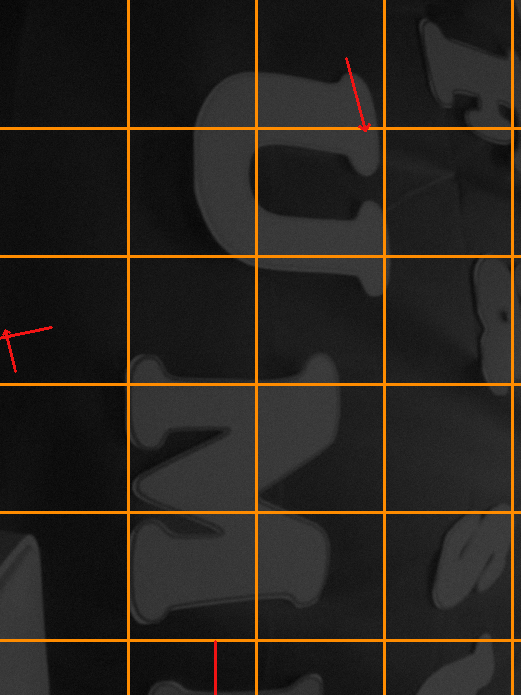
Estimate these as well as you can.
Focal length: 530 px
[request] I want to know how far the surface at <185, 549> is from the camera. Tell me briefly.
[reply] 74.9cm, roughly.
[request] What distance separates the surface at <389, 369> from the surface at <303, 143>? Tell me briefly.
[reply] 41.1cm
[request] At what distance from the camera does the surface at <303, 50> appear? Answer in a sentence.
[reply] That's 75.7cm.
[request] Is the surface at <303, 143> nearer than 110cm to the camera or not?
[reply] Yes.
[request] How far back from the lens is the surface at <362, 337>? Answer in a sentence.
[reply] It's 85.6cm away.
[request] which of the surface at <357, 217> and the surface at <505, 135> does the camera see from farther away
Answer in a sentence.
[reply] The more distant is the surface at <505, 135>.
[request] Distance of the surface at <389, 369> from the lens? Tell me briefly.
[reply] About 88.2cm from the camera.
